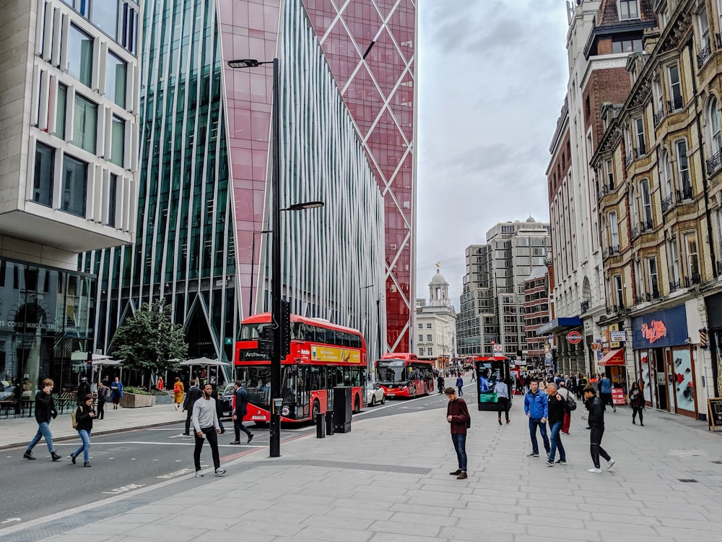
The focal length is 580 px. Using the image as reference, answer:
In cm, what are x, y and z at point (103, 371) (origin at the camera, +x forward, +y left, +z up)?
(4962, 2195, -853)

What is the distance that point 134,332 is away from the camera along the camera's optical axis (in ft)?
122

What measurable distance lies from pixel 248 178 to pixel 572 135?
27574 millimetres

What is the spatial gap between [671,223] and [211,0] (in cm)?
4367

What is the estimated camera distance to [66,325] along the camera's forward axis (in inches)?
1093

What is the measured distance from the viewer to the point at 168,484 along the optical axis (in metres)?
10.3

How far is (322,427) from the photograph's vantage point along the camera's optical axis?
17469 millimetres

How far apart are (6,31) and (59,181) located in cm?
645

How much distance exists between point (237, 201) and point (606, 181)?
2726cm

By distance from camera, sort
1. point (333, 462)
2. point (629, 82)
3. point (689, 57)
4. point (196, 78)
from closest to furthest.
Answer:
1. point (333, 462)
2. point (689, 57)
3. point (629, 82)
4. point (196, 78)

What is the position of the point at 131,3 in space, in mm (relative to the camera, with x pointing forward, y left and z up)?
(30000, 11816, 13751)

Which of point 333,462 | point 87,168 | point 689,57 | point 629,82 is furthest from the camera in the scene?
point 629,82

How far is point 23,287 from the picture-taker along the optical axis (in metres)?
25.4

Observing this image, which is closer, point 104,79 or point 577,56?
point 104,79

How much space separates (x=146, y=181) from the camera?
5256cm

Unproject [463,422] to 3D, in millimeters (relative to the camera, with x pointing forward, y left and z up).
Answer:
(10750, -1900, -2794)

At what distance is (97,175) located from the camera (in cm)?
2653

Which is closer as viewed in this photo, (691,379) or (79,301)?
(691,379)

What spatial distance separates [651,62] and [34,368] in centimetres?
2955

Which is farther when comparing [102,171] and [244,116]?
[244,116]

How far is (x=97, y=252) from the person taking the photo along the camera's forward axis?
54.5 metres

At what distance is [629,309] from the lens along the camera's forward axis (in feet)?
102

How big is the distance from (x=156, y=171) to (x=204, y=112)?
741cm
